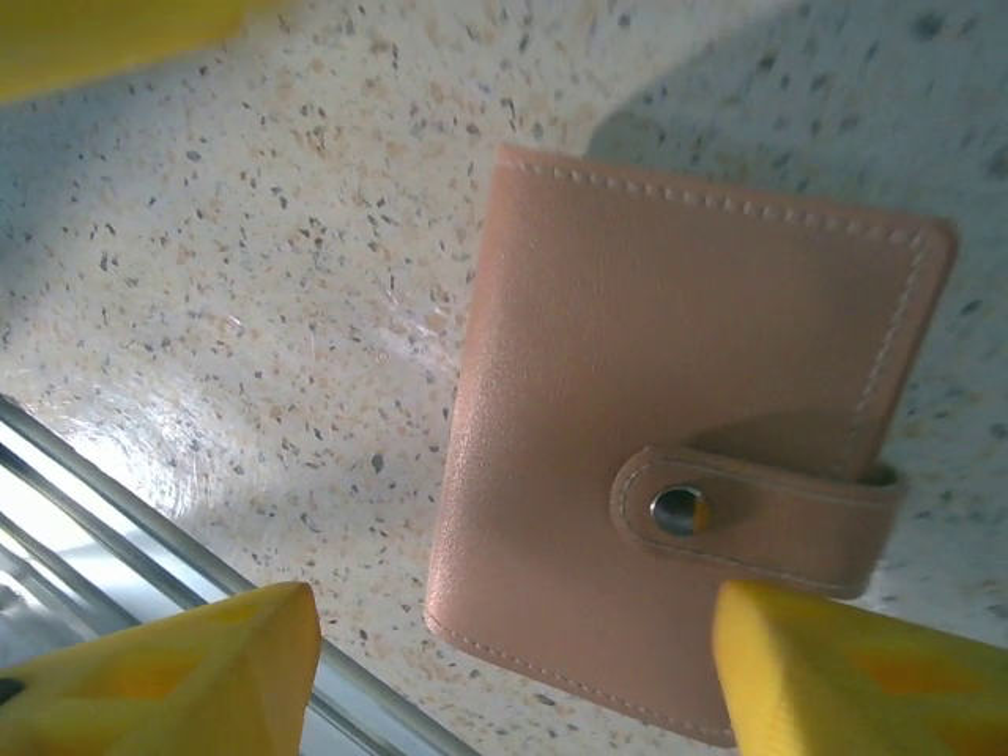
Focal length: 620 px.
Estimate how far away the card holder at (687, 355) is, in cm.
10.8
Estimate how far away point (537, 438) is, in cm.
11.5
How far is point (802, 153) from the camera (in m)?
0.105
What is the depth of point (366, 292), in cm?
14.4
